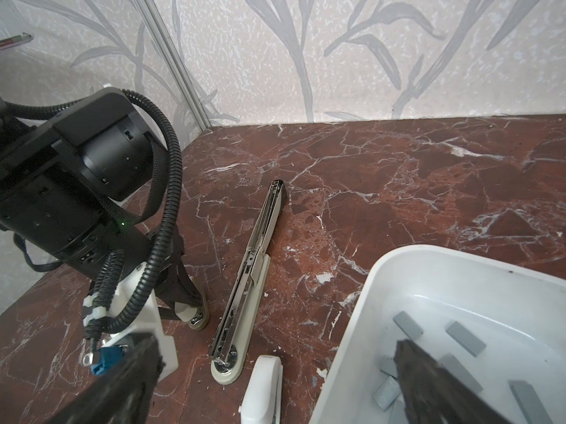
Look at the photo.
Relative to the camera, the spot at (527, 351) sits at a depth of 0.21 m.
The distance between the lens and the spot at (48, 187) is 0.17 m.
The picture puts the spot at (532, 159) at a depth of 0.34 m.
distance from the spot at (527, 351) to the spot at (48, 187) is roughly 0.40 m
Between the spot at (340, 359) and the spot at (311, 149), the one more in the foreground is the spot at (340, 359).
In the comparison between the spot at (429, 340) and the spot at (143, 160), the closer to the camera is the spot at (143, 160).
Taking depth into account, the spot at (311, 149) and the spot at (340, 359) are 0.40 m apart.
